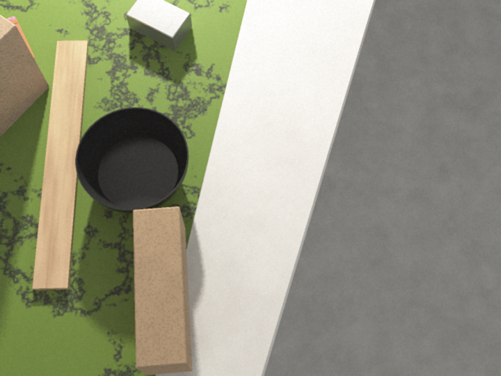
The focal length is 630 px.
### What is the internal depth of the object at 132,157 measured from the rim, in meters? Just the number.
0.03

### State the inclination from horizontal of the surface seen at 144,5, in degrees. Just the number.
0

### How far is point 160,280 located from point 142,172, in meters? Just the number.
0.12

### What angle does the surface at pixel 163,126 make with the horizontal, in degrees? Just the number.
73

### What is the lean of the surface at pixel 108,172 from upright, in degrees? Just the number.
90

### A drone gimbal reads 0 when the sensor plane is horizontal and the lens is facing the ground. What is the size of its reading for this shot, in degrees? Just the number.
21

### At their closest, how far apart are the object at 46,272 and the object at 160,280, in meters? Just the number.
0.06

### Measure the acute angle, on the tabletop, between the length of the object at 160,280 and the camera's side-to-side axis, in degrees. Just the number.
85

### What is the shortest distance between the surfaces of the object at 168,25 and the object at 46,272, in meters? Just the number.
0.04

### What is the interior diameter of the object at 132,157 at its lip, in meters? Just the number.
0.09

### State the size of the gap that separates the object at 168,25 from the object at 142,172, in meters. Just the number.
0.08

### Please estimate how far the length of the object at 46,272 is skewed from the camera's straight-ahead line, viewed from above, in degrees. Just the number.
4

